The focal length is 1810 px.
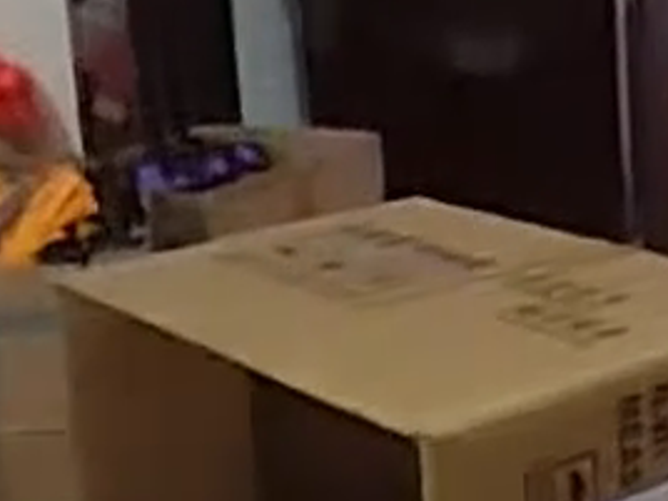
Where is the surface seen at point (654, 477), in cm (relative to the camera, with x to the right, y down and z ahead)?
(15.9, 11.3, 88.5)

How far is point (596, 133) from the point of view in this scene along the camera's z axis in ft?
9.635

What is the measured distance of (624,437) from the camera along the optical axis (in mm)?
871

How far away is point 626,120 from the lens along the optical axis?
290.8 cm

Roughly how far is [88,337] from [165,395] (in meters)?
0.059

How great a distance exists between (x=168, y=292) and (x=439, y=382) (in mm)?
233

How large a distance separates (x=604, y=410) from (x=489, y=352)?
0.067 m

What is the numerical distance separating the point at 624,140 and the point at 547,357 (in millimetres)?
2105

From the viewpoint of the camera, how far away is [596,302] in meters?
0.935

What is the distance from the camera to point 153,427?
1128 millimetres

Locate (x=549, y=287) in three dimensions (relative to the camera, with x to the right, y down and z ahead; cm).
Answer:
(11.5, 2.0, 96.3)

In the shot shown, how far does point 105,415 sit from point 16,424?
0.777 meters

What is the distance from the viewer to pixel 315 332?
3.171 ft

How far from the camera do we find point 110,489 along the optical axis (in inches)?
44.72

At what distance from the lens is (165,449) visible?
1.130 metres

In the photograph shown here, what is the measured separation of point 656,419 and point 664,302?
0.070 meters

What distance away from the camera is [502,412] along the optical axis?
32.76 inches

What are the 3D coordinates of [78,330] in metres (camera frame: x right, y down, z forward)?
(-0.156, 0.049, 1.119)
